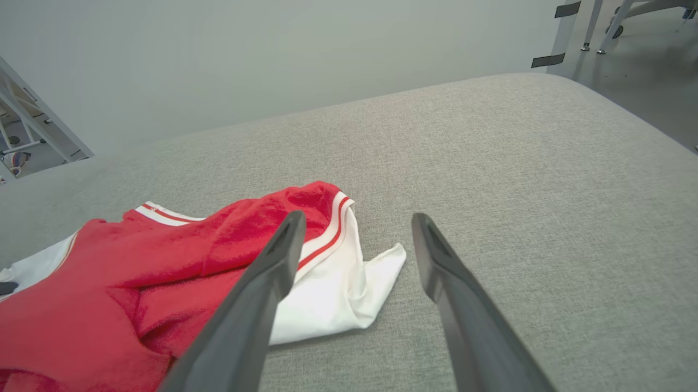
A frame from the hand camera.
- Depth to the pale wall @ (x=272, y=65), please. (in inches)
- 22 in.
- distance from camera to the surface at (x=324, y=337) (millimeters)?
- Somewhere near 162 mm.
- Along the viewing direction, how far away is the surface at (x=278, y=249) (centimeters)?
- Somewhere near 9 cm.
